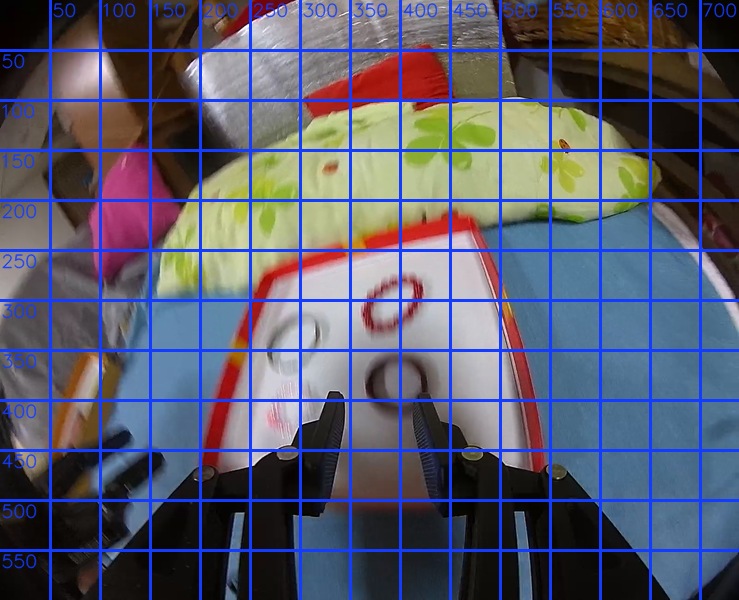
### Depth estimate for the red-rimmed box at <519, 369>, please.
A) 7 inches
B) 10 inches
A

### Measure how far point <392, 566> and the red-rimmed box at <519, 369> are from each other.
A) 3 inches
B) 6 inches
B

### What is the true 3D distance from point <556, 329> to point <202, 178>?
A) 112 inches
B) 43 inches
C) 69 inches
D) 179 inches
B

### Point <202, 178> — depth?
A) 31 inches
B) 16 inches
A

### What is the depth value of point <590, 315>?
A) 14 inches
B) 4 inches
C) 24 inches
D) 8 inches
D

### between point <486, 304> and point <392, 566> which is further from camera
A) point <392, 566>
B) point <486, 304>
B

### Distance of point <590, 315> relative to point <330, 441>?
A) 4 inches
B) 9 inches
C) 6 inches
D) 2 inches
B

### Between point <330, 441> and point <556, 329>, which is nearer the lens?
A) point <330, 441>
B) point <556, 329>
A

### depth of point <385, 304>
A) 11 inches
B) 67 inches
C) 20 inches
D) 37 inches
A

